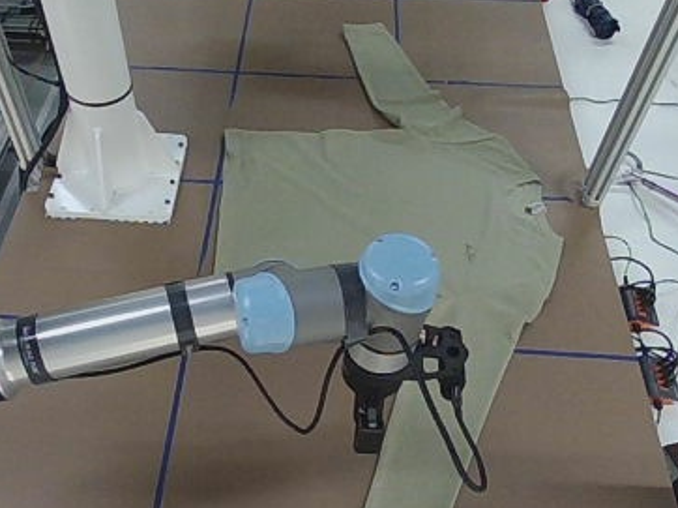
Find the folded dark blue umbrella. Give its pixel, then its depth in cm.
(596, 14), 199.4 cm
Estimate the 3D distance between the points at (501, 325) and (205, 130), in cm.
80.3
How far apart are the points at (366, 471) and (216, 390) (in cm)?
28.7
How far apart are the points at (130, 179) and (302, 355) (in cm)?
54.4
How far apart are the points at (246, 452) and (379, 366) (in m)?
0.434
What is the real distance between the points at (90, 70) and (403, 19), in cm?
101.5
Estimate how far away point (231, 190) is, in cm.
145.2
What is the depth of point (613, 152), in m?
1.321
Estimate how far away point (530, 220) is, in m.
1.405
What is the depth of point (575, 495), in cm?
106.9
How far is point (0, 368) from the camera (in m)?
0.724
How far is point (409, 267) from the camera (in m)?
0.635
